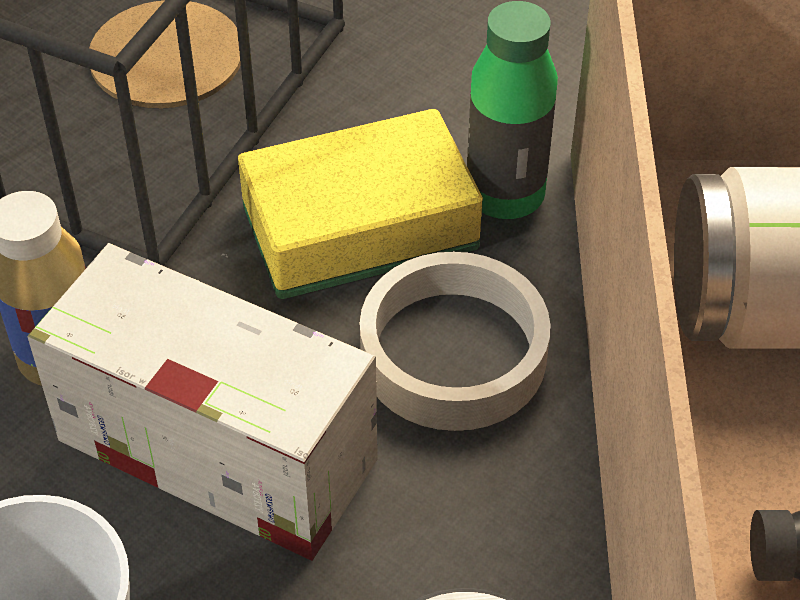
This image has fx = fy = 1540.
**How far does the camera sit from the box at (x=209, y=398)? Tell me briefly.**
Close to 0.638 m.

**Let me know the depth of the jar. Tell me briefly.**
I'd say 0.695 m.

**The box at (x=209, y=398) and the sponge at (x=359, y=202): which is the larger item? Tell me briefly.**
The box, by longest dimension.

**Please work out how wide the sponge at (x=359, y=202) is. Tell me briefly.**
That'd be about 0.079 m.

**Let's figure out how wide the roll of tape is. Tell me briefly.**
It measures about 0.089 m.

